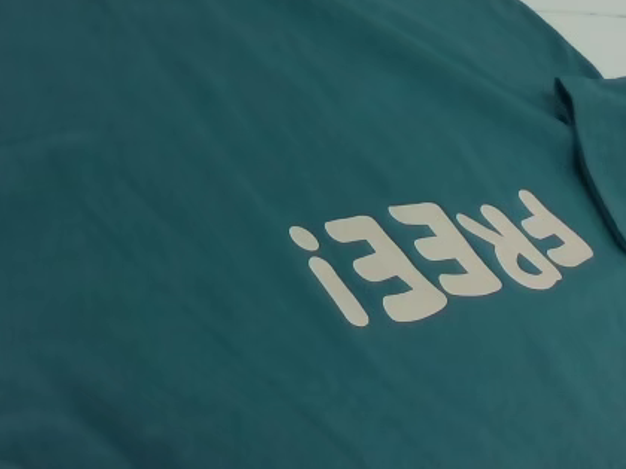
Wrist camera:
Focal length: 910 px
The distance separating the surface at <343, 438> and the surface at <270, 170> is roughly 0.128 m.
Given the surface at <562, 346> and the surface at <343, 438>, the farther one from the lens is the surface at <562, 346>.
Relative to the camera, the surface at <24, 6> sits at a depth of 0.375 m.
